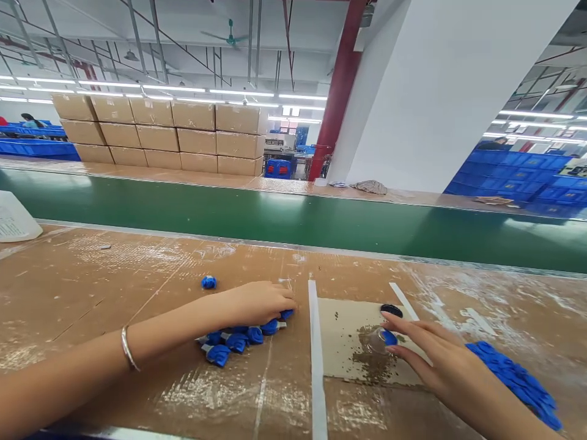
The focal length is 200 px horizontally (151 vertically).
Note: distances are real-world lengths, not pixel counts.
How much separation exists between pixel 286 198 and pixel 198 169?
0.857m

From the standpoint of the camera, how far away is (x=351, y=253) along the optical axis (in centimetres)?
54.7

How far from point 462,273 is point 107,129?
93.77 inches

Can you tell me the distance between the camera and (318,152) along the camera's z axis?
1.948 meters

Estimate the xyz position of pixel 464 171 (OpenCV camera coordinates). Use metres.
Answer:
(1.475, -0.558, 1.876)

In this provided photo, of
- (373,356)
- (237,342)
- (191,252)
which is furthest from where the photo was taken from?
(191,252)

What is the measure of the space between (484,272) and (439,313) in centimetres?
27.7

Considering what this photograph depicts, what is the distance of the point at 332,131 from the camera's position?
6.058ft

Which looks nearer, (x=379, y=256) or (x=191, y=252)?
(x=191, y=252)

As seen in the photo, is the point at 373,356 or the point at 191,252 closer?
the point at 373,356

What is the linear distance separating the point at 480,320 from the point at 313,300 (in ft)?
1.015

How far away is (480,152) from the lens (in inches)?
73.55

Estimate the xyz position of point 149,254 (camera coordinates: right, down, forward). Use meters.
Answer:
(-0.345, 0.109, 0.432)

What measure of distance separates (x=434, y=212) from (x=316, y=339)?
177.3cm

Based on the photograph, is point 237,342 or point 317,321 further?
point 317,321

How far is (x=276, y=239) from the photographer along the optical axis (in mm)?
1924

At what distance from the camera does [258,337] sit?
0.273 m

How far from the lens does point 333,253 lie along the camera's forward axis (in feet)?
1.769

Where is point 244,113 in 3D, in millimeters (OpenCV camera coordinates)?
(-335, -948, 1315)

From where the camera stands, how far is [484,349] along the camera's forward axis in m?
0.324

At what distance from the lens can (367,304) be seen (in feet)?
1.215

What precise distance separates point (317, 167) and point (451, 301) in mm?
1866

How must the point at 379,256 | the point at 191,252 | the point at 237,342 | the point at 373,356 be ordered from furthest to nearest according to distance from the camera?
the point at 379,256, the point at 191,252, the point at 373,356, the point at 237,342
